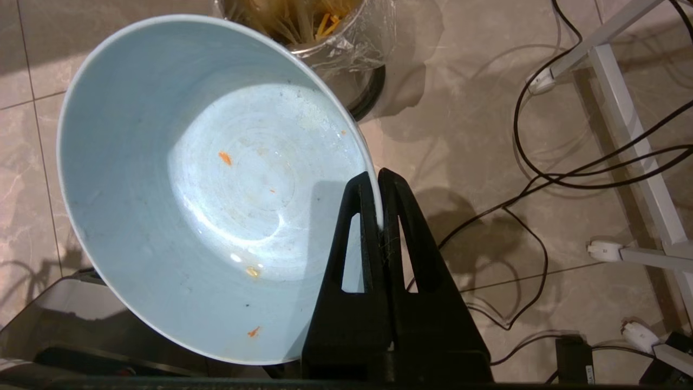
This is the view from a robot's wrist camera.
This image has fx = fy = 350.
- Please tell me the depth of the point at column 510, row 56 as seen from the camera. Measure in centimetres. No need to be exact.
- 70 centimetres, roughly.
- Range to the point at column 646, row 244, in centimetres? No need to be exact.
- I'd estimate 68 centimetres.
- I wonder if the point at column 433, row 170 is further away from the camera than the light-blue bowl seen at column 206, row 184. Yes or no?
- Yes.
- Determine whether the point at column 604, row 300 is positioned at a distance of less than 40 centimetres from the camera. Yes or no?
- No.
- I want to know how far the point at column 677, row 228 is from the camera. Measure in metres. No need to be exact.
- The camera is 0.54 metres from the point at column 677, row 228.
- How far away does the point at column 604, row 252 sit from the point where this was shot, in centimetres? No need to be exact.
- Estimated at 65 centimetres.
